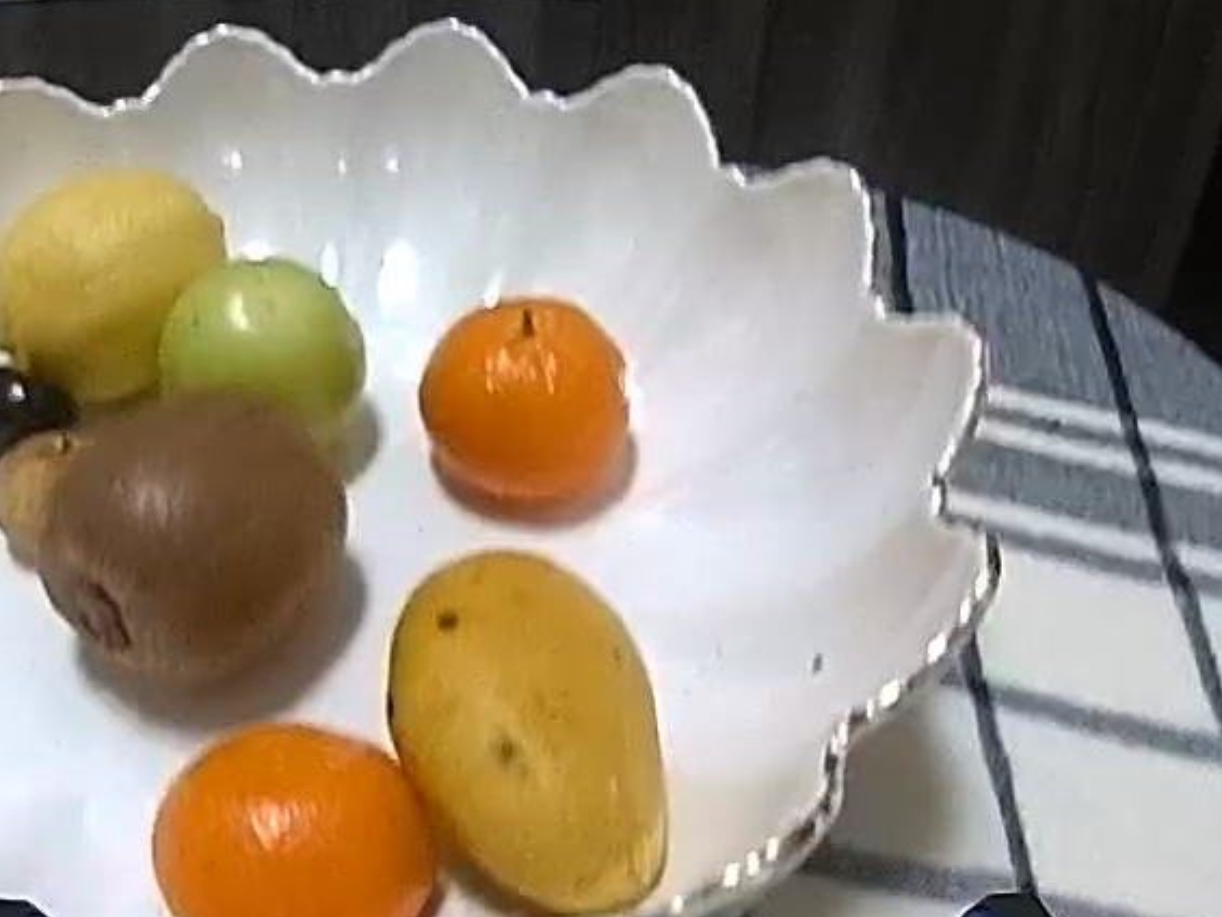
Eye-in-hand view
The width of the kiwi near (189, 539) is five centimetres.
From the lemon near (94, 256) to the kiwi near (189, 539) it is ten centimetres.
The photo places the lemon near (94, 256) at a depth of twenty-nine centimetres.
